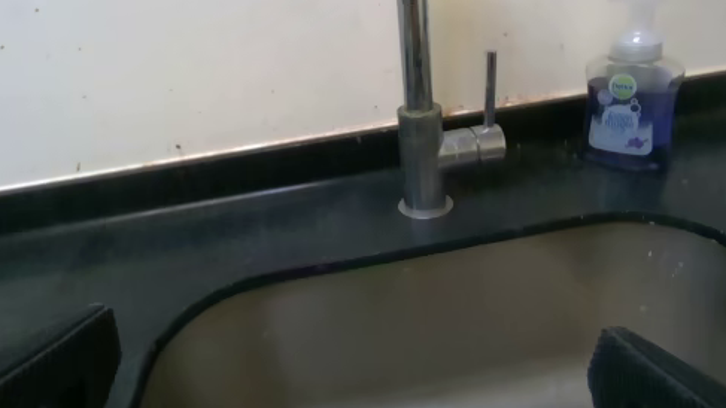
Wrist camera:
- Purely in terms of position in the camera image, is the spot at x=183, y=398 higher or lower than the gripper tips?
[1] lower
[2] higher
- [1]
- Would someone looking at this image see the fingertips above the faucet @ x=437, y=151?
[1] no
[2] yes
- [1]
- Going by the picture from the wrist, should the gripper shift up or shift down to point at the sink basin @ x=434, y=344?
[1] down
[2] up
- [1]
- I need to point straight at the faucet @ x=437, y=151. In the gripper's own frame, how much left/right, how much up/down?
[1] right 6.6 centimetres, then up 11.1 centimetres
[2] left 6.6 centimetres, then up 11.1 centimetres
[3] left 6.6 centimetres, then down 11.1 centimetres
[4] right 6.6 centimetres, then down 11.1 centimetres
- [4]
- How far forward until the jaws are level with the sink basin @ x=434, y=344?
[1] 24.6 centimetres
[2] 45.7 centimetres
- [1]
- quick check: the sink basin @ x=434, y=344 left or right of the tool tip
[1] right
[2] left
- [1]
